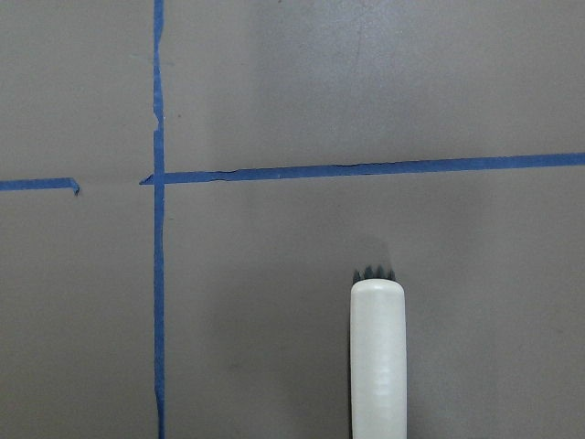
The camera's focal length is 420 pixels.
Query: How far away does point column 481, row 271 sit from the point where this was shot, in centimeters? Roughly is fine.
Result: It's roughly 35 cm from the lens.
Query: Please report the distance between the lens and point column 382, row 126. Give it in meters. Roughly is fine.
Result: Its depth is about 0.37 m.
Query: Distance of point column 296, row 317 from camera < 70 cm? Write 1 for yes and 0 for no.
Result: 1
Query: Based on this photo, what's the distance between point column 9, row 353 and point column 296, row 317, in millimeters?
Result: About 286 mm apart.
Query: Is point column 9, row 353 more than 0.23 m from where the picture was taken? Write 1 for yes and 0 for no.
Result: 1
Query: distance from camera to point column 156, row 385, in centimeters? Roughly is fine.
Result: Roughly 39 cm.
